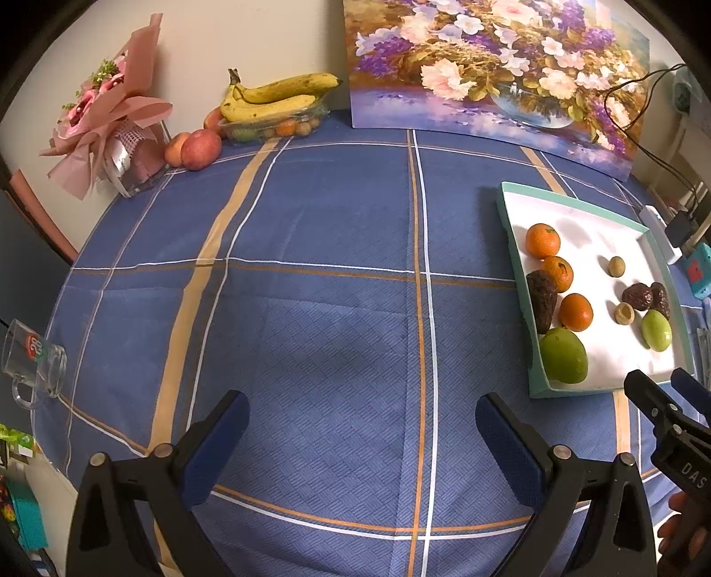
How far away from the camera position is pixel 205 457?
2.58 inches

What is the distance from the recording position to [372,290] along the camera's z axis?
233 millimetres

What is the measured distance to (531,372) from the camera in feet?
0.595

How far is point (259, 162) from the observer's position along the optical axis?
1.129 feet

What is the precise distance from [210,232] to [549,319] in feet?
1.201

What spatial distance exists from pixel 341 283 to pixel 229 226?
16.3 cm

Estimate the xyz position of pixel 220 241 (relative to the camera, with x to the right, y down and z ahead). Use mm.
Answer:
(-158, -80, 273)

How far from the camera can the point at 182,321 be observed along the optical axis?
0.231 metres

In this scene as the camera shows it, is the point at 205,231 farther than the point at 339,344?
Yes

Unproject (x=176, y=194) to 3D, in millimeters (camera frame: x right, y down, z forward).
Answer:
(-296, -191, 339)

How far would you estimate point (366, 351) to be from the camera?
209mm

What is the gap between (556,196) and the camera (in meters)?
0.245

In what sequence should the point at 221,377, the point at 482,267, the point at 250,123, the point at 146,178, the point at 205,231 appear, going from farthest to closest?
the point at 146,178 > the point at 250,123 > the point at 205,231 > the point at 482,267 > the point at 221,377

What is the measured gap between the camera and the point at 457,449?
0.558ft

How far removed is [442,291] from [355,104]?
1.117 ft

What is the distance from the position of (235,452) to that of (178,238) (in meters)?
0.269

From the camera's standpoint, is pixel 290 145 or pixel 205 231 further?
pixel 290 145
